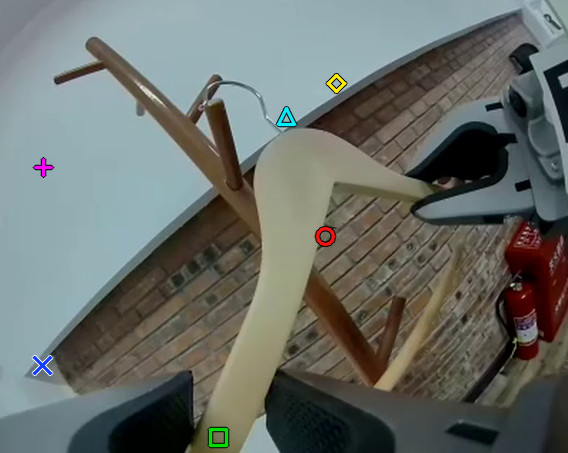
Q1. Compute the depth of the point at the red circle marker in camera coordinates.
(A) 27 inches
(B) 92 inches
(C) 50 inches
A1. A

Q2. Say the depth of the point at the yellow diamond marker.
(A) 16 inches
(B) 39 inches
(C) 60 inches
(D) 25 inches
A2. D

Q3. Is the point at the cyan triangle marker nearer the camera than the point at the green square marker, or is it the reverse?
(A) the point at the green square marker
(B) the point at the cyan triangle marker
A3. A

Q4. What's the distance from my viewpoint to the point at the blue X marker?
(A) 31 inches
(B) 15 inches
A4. B

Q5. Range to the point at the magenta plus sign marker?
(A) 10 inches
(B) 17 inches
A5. B

